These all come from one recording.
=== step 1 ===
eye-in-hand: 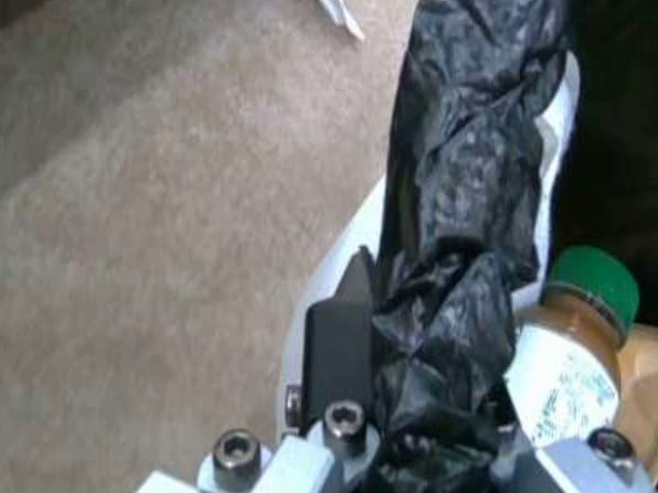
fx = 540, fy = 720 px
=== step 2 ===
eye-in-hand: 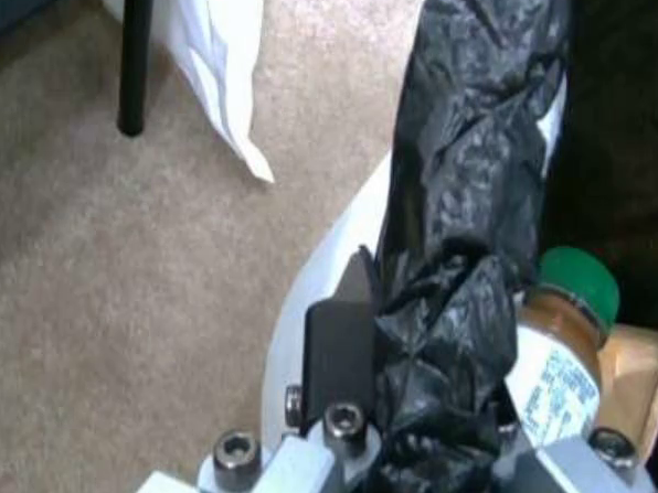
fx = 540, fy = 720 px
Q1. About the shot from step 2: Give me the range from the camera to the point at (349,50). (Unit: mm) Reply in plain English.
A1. Its depth is about 763 millimeters.

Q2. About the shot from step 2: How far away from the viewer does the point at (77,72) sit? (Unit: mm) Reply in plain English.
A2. 569 millimeters.

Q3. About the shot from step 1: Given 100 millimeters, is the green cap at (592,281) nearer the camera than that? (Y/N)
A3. N

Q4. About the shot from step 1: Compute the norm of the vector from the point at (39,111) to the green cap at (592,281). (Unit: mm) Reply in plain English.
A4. Straight line: 500 millimeters.

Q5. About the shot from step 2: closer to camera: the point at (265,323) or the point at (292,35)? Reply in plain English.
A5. The point at (265,323) is closest.

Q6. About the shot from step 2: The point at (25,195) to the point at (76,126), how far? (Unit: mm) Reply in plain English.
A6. approx 79 millimeters

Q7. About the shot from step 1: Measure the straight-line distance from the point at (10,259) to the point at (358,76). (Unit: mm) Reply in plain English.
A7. About 431 millimeters, straight-line.

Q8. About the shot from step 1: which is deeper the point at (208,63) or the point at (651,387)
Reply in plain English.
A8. The point at (208,63) is further away.

